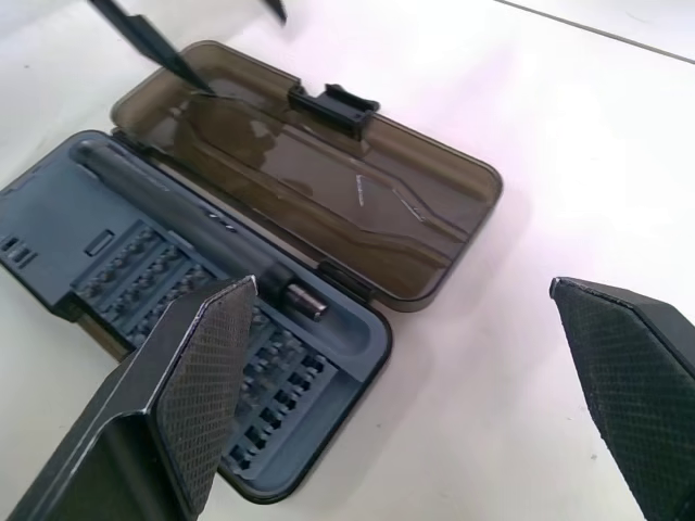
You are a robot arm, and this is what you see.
> am i right that the spot at pixel (634, 322) is further from camera than the spot at pixel (315, 474)
No.
> am i right that the spot at pixel (87, 268) is further from camera than the spot at pixel (226, 147)
No.
> am i right that the spot at pixel (452, 393) is further from camera than the spot at pixel (464, 191)
No.
> Looking at this photo, what's the depth of the spot at pixel (202, 490), in millimetres?
68 mm.
> How far would I have to move to get from the spot at pixel (464, 191) to the spot at pixel (634, 322) in a straight line, in millimetres?
130 mm.
> what's the real distance the spot at pixel (315, 474) to the spot at pixel (452, 393)
In millimetres, please.
59 mm.
